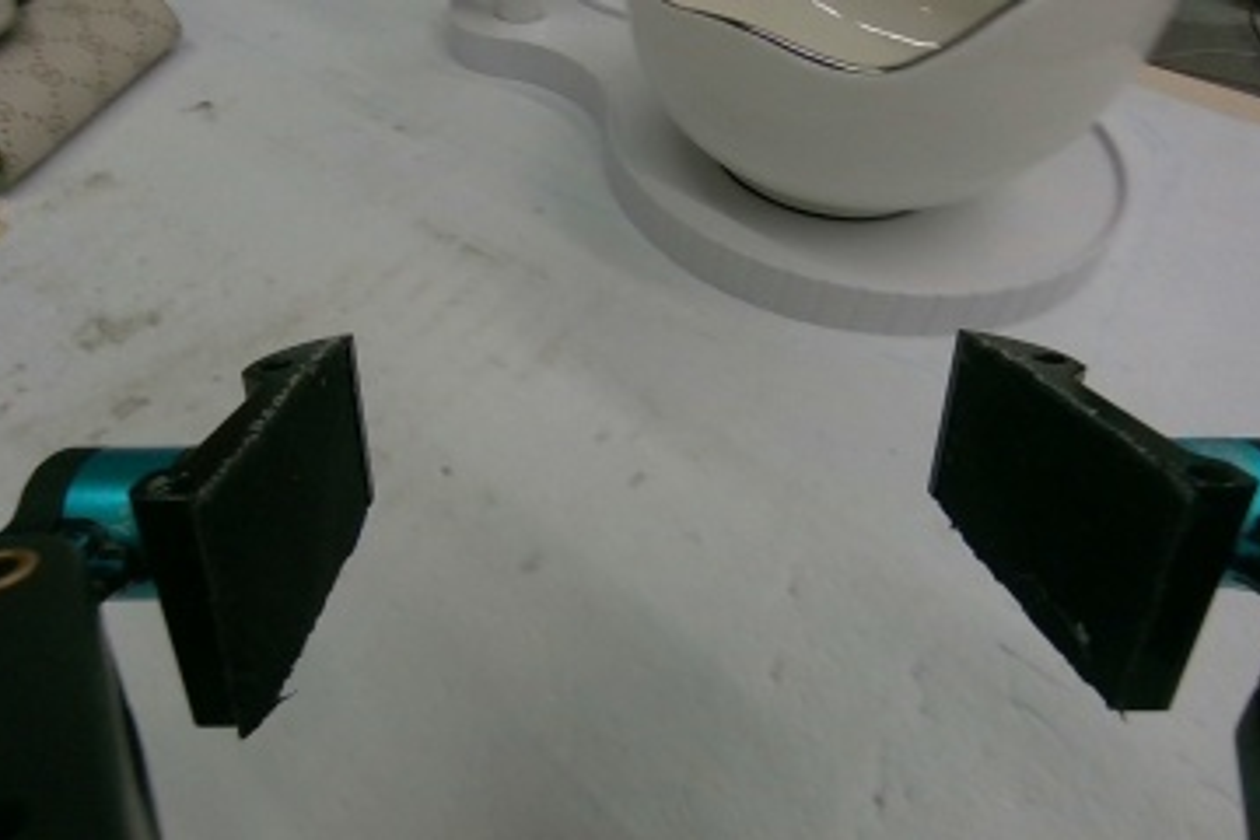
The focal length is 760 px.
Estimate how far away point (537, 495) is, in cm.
17.3
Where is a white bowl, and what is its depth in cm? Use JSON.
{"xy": [873, 106], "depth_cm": 16.6}
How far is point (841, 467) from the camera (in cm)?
18.0
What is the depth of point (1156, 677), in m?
0.07
